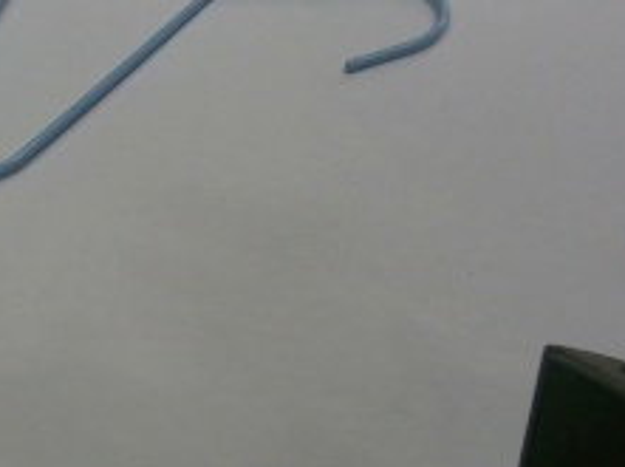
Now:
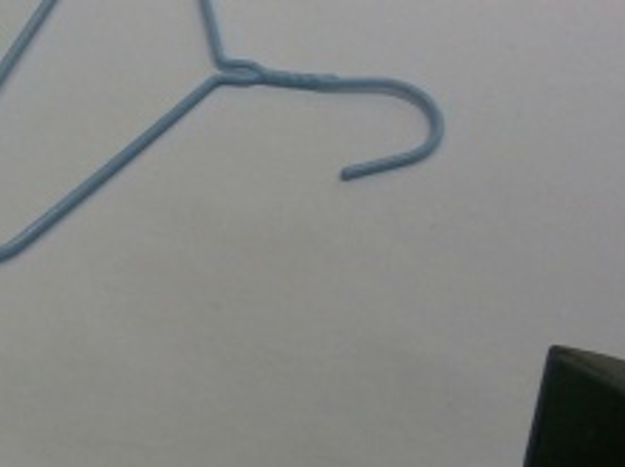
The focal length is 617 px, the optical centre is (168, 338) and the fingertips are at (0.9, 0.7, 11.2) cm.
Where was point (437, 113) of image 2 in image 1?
[441, 2]
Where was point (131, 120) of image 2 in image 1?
[130, 36]
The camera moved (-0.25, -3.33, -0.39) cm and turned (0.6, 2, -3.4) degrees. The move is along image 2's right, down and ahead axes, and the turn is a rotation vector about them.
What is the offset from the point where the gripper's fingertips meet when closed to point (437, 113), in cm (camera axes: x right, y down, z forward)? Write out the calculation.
In image 1: (441, 2)
Lens distortion: small
With the camera's turn undone = (441, 2) rotated by (-0.6, -2, 3.4) degrees = (433, 31)
Disparity in y = 31 − 113 = -82 px
Pixels from centre = 31 − 338 = -307 px
Depth = (focal length × move down − pixels from centre × move ahead) / disparity = (617 × (-3.33) − (-307) × (-0.39)) / (-82) = (-2054.61 − 119.73) / (-82) = -2174.34 / (-82) = 26.5 cm
Right of the camera ≈ 11.7 cm
Down from the camera ≈ -9.8 cm
Offset = (right, down, depth) − fingertips = (11.7, -9.8, 26.5) − (0.9, 0.7, 11.2) = (10.8, -10.5, 15.3) cm
Is that point where the fingertips would close? no
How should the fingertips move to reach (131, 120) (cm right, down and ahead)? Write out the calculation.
In image 1: (130, 36)
Lens distortion: small
With the camera's turn undone = (130, 36) rotated by (-0.6, -2, 3.4) degrees = (126, 41)
Disparity in y = 41 − 120 = -79 px
Pixels from centre = 41 − 338 = -297 px
Depth = (focal length × move down − pixels from centre × move ahead) / disparity = (617 × (-3.33) − (-297) × (-0.39)) / (-79) = (-2054.61 − 115.83) / (-79) = -2170.44 / (-79) = 27.5 cm
Right of the camera = (x − centre x) × depth / focal length = (131 − 168) × 27.5 / 617 = -1.6 cm
Down from the camera = (y − centre y) × depth / focal length = (120 − 338) × 27.5 / 617 = -9.7 cm
Offset = (right, down, depth) − fingertips = (-1.6, -9.7, 27.5) − (0.9, 0.7, 11.2) = (-2.5, -10.4, 16.3) cm
Is that point where the fingertips would close? no
